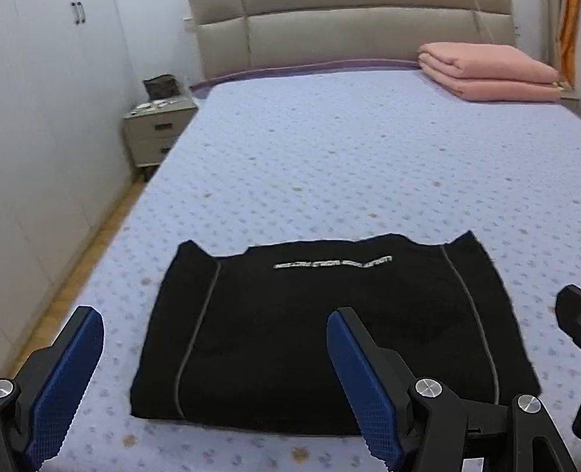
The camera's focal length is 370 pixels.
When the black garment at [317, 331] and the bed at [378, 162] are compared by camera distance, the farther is the bed.
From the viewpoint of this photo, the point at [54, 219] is 138 cm away.
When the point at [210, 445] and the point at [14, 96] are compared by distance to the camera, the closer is the point at [210, 445].
